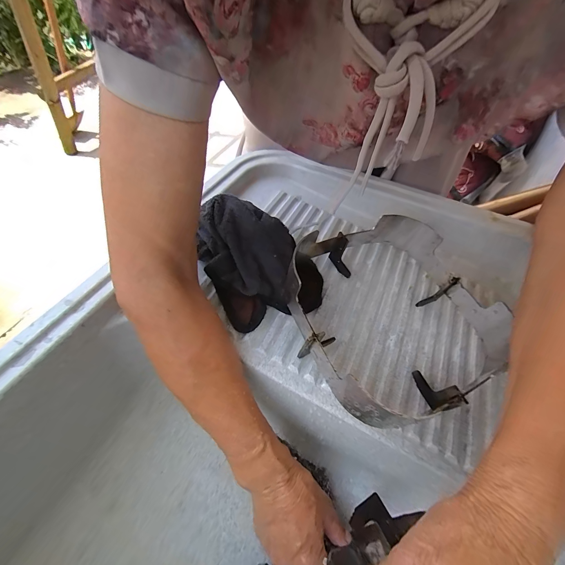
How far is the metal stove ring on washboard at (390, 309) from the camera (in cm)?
31.2
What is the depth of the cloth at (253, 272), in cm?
32.8
